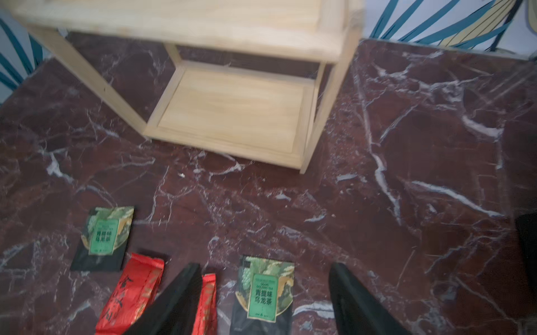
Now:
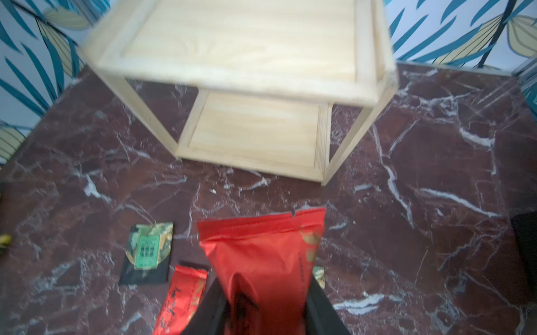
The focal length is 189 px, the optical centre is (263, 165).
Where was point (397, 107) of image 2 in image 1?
[393, 91]
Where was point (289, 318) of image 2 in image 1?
moved
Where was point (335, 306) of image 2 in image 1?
[302, 307]
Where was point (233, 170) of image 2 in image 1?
[206, 153]
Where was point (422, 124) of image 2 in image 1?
[420, 110]
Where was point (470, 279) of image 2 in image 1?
[462, 285]
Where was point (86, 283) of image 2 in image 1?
[37, 266]
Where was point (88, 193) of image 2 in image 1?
[50, 172]
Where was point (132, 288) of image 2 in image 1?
[84, 275]
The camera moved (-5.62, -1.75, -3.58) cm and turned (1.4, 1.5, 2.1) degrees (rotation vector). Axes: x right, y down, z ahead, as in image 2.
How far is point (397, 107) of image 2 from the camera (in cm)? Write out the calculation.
Match in image 1: (393, 91)
Lens distortion: small, but non-square pixels can throw off triangulation
Estimated depth ≈ 43.2 cm
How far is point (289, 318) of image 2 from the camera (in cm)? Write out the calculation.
Match in image 1: it moved, so can't triangulate
Estimated depth ≈ 7.0 cm
